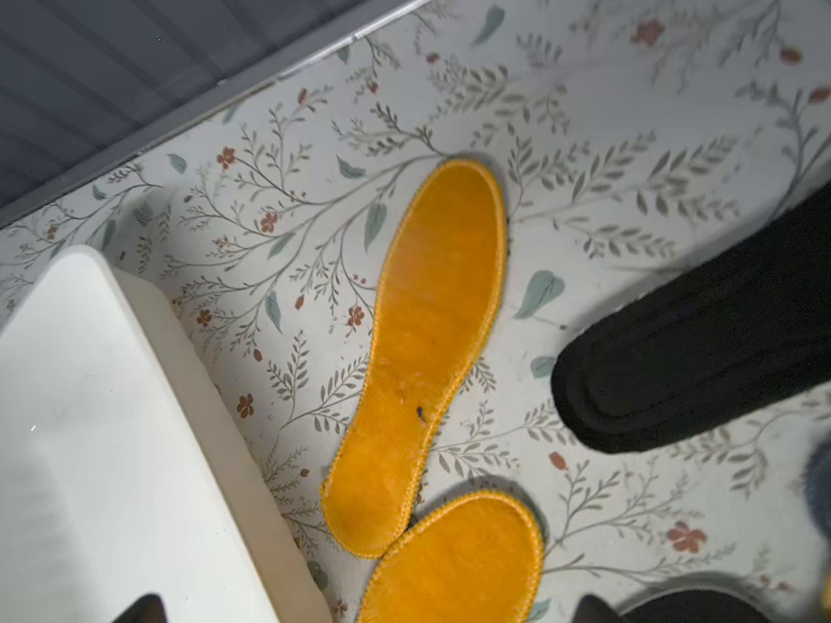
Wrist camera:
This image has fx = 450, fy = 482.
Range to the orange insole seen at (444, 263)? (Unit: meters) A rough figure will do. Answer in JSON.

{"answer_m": 0.28}

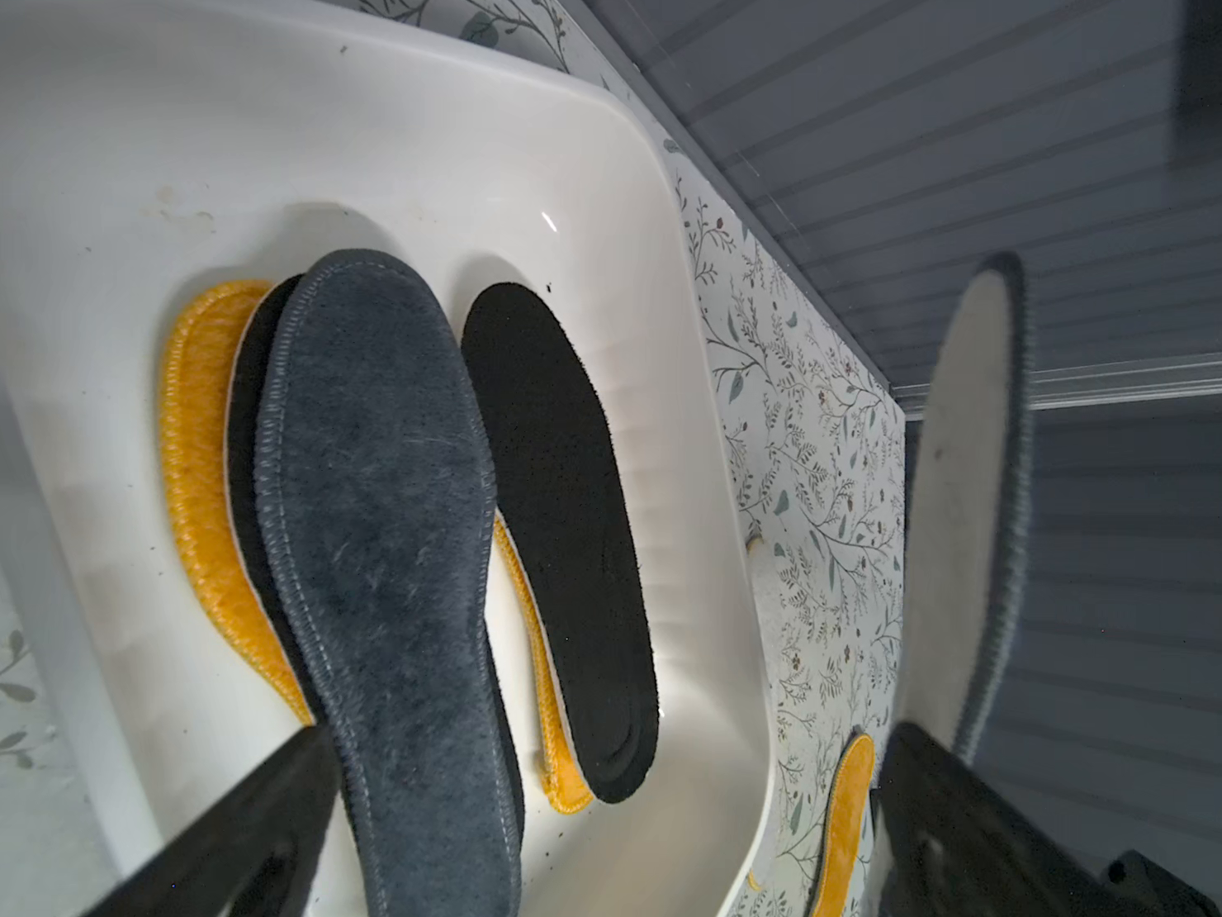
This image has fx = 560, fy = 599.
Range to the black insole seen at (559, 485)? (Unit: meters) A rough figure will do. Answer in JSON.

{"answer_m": 0.26}

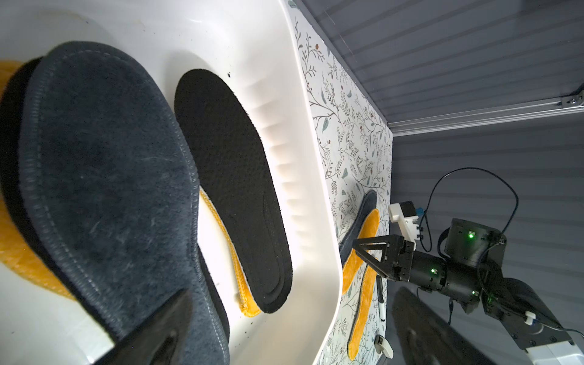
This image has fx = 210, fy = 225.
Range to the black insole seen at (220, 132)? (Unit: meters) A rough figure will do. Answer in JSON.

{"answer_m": 0.18}

